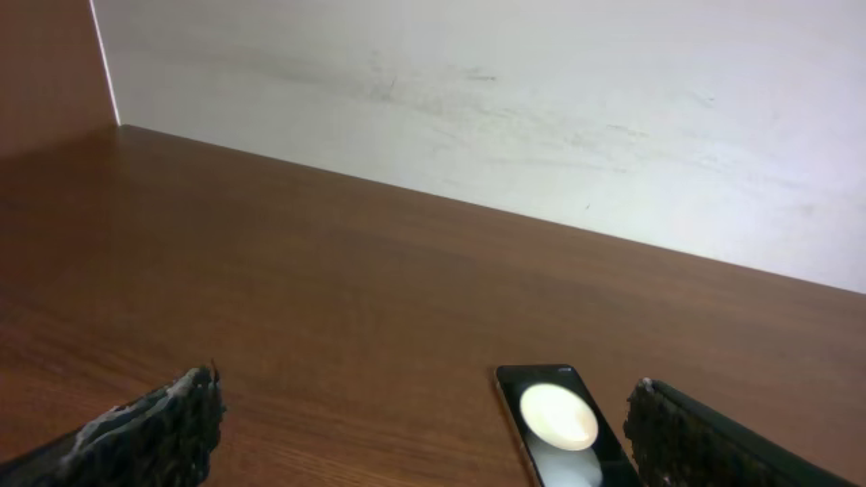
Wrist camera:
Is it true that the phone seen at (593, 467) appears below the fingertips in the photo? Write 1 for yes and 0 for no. 1
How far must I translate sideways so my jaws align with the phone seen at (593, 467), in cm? right: 10.5
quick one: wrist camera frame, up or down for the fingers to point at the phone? down
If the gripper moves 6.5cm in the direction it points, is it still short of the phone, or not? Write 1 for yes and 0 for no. 1
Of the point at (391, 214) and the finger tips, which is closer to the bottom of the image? the finger tips
